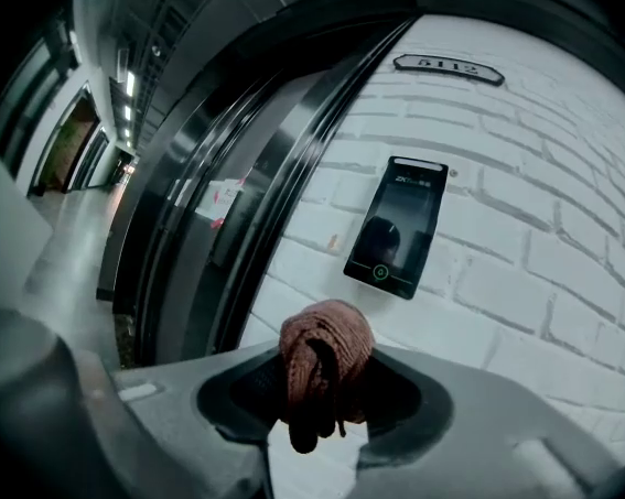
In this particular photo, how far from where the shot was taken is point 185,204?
817 millimetres

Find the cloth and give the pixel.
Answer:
(323,367)

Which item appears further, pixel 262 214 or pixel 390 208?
pixel 262 214

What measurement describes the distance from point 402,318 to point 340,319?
0.374 feet

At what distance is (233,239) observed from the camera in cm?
23.4

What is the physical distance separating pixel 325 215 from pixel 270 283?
12.3 centimetres

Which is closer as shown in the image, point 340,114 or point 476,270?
point 476,270

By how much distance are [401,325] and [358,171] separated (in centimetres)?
20.5

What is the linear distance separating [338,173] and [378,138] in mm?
88

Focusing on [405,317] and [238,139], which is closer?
[405,317]

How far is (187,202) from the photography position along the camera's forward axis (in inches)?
32.56

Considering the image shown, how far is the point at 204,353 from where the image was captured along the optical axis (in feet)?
0.692

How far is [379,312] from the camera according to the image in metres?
0.161

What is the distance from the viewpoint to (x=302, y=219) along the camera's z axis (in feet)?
0.781

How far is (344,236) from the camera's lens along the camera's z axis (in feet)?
0.666

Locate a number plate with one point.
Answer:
(449, 69)

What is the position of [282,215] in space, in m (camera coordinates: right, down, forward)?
(-0.043, -0.050, 0.240)

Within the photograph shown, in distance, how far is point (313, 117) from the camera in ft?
0.777

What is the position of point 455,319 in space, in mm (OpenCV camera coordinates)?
(142, 70, 124)
